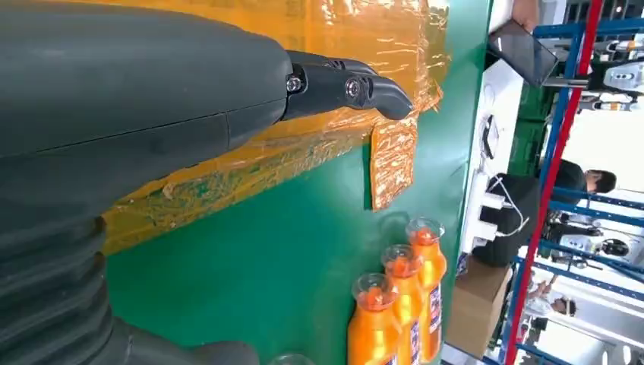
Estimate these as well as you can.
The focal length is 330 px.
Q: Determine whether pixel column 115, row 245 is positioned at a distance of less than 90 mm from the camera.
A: no
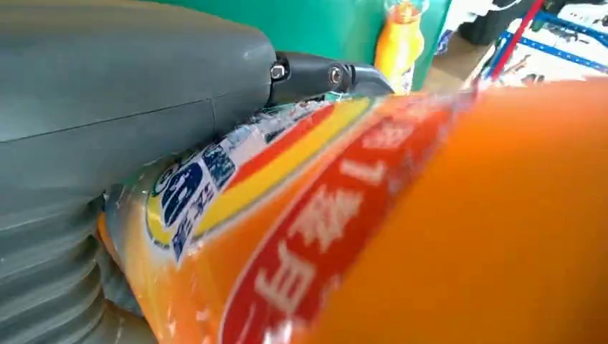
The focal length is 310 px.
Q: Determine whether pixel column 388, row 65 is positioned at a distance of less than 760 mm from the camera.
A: yes
